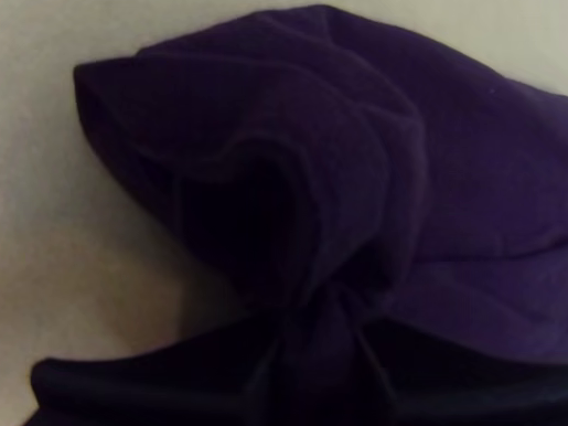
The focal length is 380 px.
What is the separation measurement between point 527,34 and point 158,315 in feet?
0.618

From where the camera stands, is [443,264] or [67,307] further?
[443,264]

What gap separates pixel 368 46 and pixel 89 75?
2.82 inches

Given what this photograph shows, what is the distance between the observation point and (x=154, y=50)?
7.2 cm

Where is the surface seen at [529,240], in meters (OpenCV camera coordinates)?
(0.118, 0.013, 0.156)

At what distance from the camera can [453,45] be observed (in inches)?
4.48

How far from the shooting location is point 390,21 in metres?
0.099

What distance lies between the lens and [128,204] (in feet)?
0.248

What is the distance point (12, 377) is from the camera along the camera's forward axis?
0.215 ft

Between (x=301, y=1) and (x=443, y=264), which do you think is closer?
(x=301, y=1)

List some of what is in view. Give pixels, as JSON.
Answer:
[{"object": "t-shirt", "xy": [496, 162]}]

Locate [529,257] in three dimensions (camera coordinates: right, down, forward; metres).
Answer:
(0.121, 0.022, 0.159)

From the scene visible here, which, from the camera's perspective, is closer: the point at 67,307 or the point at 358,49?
the point at 67,307

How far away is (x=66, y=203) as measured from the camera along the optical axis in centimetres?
6.9

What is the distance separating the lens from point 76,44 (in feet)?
0.210

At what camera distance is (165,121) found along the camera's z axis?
75 millimetres

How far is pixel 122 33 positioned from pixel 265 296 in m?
0.068
